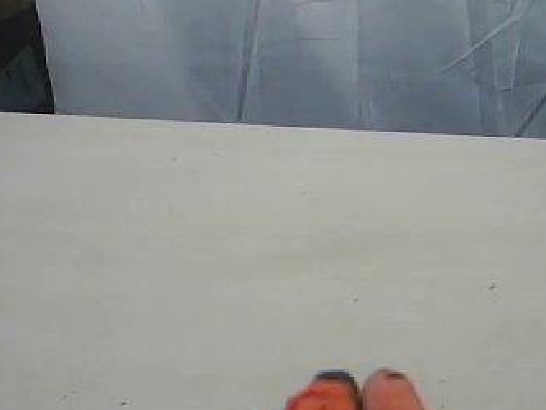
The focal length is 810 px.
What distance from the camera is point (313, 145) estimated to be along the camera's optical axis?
2.186 feet

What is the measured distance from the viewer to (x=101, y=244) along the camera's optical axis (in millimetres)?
534

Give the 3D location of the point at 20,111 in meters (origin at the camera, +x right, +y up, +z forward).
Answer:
(-0.288, 0.108, 0.974)

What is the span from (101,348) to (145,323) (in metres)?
0.029

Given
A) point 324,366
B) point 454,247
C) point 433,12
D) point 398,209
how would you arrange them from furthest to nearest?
point 433,12
point 398,209
point 454,247
point 324,366

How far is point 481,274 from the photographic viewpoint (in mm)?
495

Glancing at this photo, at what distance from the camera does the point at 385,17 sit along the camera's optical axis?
0.771 metres

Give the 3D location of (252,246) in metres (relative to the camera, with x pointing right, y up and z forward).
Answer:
(-0.013, -0.027, 0.529)

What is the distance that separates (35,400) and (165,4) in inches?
18.67

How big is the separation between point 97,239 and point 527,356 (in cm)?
28.1

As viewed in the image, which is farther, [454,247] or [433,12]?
[433,12]

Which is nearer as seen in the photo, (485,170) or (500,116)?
(485,170)

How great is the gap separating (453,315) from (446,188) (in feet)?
0.521

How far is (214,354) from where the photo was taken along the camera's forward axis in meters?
0.434

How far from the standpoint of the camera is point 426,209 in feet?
1.858

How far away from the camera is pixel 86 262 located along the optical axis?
515 mm

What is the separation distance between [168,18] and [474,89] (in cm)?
30.5

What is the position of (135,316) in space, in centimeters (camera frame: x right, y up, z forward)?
(-7.6, -6.3, 46.5)

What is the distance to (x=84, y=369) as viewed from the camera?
1.401 ft

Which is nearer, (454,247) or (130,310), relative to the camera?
(130,310)

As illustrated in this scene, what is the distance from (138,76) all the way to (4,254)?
0.335 metres

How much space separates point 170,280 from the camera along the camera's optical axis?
49.7 centimetres

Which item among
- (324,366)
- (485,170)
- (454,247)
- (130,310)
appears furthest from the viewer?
(485,170)
